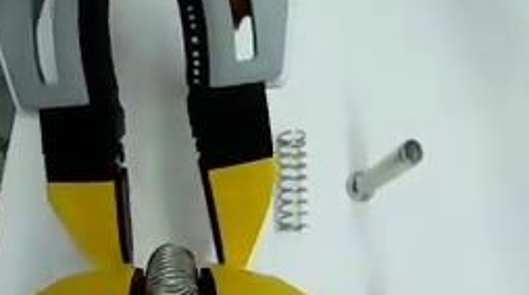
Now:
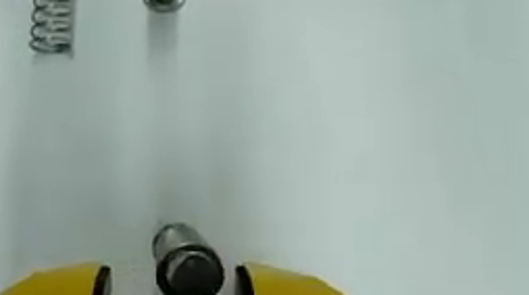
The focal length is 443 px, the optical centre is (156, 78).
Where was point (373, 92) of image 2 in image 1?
[479, 253]
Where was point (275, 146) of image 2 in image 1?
[424, 293]
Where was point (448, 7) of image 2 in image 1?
[525, 187]
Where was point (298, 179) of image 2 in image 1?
out of view
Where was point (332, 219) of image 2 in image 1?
out of view
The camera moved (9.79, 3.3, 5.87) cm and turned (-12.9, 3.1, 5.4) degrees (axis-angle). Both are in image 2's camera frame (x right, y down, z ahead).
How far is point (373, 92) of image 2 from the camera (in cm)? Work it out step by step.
In image 1: (479, 253)
Lens distortion: too large to triangulate
Depth ≈ 15.9 cm
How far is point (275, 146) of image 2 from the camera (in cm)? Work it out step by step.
In image 1: (424, 293)
Lens distortion: too large to triangulate
Depth ≈ 15.3 cm
